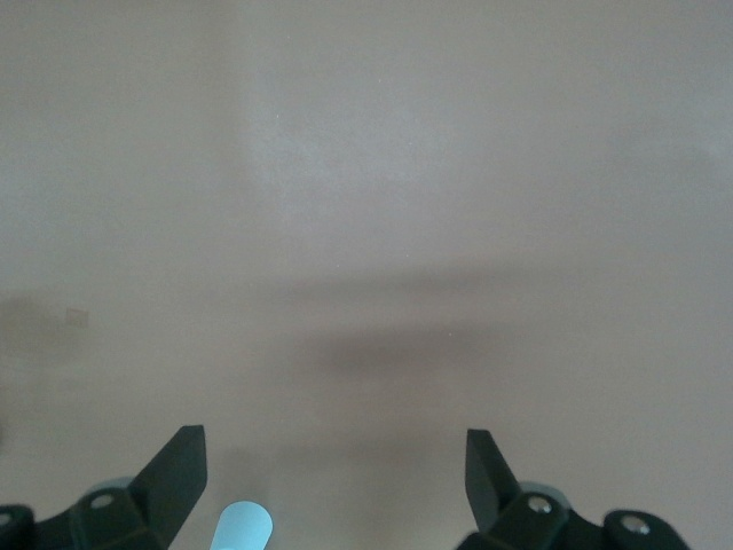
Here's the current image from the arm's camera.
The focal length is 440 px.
I want to know how far the spot at (474,186) is from the camera. (Unit: mm) Leave out the unit.

553

What is the distance between the camera and the spot at (432,480) in mm? Leave out the unit.

612

Under 1000mm from the camera, the spot at (573,367)?

yes

Using depth, how far is the spot at (628,232) from the spot at (474,186) in mm? Leave out the unit.

207

